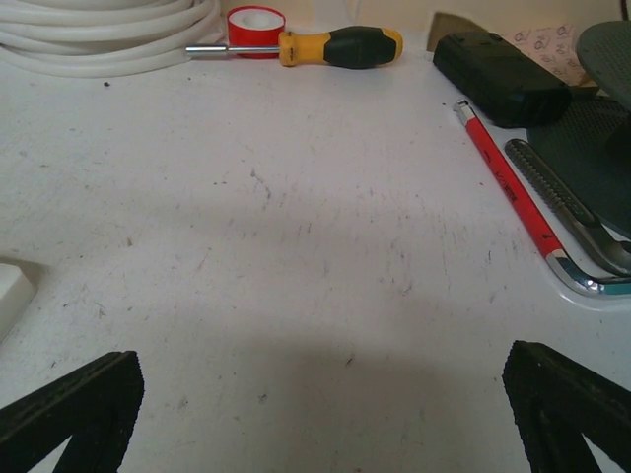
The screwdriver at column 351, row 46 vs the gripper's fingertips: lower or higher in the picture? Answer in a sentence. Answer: The screwdriver at column 351, row 46 is higher in the picture.
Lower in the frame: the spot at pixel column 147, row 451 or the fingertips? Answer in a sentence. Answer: In the frame, the spot at pixel column 147, row 451 appears lower than the fingertips.
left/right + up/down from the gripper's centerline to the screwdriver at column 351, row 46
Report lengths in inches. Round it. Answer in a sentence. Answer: The offset is 1 in to the right and 3 in up.
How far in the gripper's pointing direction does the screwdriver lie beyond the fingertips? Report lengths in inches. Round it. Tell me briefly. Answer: Close to 11 in.
